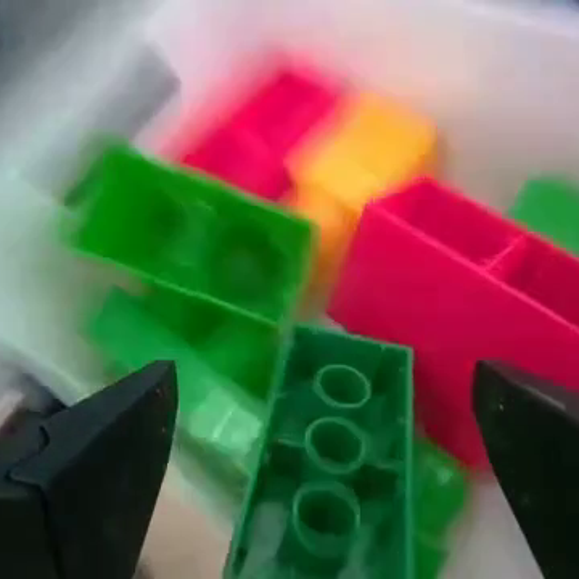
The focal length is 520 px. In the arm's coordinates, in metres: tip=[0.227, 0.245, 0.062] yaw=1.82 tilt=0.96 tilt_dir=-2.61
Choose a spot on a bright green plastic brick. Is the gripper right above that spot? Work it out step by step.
Bright green plastic brick: at (209, 243)
Spot straight below the gripper: (334, 384)
Gap right in the picture ≈ -0.035 m
Gap up in the picture ≈ 0.049 m
Picture right, in the arm's axes = (cos(yaw), sin(yaw)) = (cos(1.82), sin(1.82)) = (-0.247, 0.969)
Picture up, in the arm's axes = (-sin(yaw), cos(yaw)) = (-0.969, -0.247)
Move = gap right × picture right + gap up × picture up = -0.035 × (-0.247, 0.969) + 0.049 × (-0.969, -0.247) = (-0.039, -0.046) m
Target = tip + move = (0.227, 0.245) + (-0.039, -0.046) = (0.188, 0.199) m
Length of the move = √((-0.039)² + (-0.046)²) = 0.060 m
Lined up (within 0.02 m)? 0.060 ≥ 0.02, so no
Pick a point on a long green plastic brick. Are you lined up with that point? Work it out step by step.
Long green plastic brick: at (327, 521)
Spot straight below the gripper: (334, 384)
Gap right in the picture ≈ -0.003 m
Gap up in the picture ≈ -0.027 m
Picture right, in the arm's axes = (cos(yaw), sin(yaw)) = (cos(1.82), sin(1.82)) = (-0.247, 0.969)
Picture up, in the arm's axes = (-sin(yaw), cos(yaw)) = (-0.969, -0.247)
Move = gap right × picture right + gap up × picture up = -0.003 × (-0.247, 0.969) + (-0.027) × (-0.969, -0.247) = (0.027, 0.004) m
Target = tip + move = (0.227, 0.245) + (0.027, 0.004) = (0.254, 0.249) m
Length of the move = √(0.027² + 0.004²) = 0.027 m
Lined up (within 0.02 m)? 0.027 ≥ 0.02, so no
